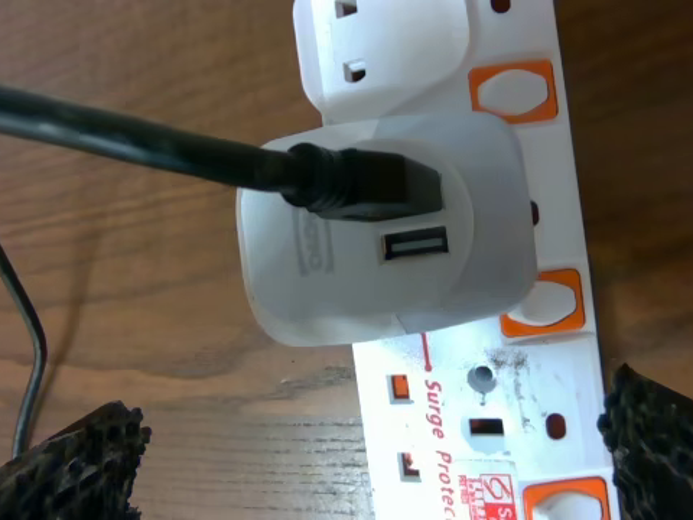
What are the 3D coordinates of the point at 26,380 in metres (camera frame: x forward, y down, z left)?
(0.225, 0.058, 0.153)

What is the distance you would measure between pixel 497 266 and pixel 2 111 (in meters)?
0.079

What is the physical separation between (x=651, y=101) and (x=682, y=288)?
52mm

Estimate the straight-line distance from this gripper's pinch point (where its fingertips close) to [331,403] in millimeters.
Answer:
76

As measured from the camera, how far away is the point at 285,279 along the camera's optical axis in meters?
0.105

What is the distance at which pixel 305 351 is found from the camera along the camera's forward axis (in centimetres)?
17.1

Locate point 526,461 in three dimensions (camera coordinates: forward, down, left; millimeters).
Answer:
(120, 52, -47)

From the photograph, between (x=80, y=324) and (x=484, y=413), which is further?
(x=80, y=324)

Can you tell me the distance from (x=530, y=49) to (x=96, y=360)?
207 mm

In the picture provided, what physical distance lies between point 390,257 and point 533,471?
0.234 feet

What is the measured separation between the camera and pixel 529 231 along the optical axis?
0.090 meters

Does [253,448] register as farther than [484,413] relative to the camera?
Yes

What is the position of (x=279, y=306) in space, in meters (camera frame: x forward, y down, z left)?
(0.107, 0.011, 0.015)

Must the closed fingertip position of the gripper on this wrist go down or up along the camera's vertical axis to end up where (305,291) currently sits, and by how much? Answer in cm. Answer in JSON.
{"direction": "up", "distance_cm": 2.8}

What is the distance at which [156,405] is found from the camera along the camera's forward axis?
7.78 inches

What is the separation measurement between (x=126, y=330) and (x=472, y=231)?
16.7 cm

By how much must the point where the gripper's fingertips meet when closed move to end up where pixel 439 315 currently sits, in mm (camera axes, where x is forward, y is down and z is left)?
(1, -23, -18)

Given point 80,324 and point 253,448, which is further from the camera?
point 80,324

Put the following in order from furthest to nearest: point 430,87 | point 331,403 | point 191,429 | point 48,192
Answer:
1. point 48,192
2. point 191,429
3. point 331,403
4. point 430,87

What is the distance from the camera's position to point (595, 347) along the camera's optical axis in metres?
0.119

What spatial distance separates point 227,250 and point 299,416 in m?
0.068

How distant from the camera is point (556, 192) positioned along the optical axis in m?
0.119

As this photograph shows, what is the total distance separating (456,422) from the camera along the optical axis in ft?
0.413

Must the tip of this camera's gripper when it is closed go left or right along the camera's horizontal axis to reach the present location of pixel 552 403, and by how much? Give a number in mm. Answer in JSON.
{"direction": "right", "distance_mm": 51}

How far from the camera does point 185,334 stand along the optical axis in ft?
0.624

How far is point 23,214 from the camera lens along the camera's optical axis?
0.724 ft

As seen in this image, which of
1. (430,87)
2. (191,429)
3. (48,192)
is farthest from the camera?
(48,192)
